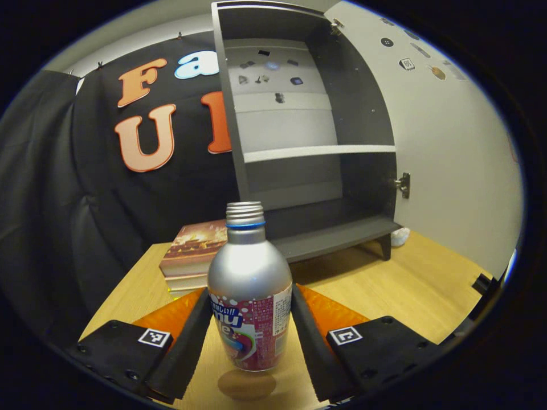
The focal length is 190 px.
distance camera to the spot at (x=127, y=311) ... 0.273 m
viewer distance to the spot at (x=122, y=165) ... 0.611 m
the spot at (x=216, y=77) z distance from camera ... 0.598 m
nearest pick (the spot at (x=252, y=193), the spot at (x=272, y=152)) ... The spot at (x=272, y=152)
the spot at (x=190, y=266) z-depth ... 0.357 m
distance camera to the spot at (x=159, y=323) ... 0.071 m
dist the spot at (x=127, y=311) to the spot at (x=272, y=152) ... 0.541 m
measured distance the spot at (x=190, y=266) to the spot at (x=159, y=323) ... 0.320 m
